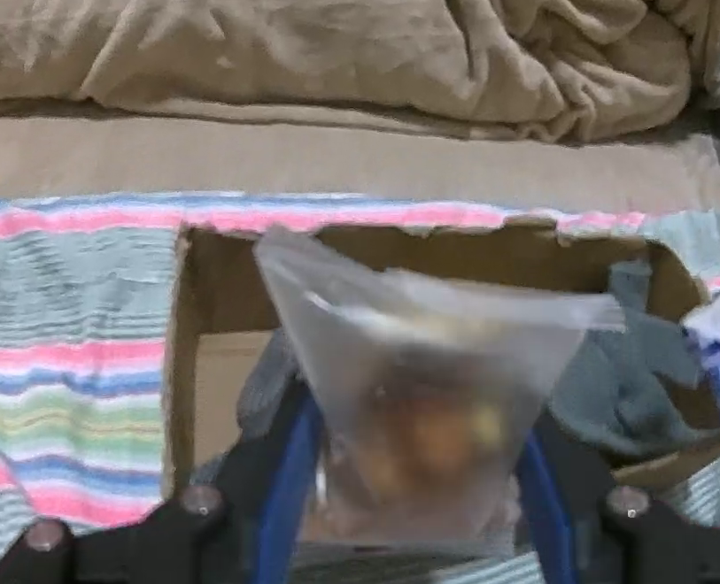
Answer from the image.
Give a pixel on a grey-blue cloth, and its distance along the optical axis in m. (Use unknown if it's out of view.)
<627, 399>, 0.235 meters
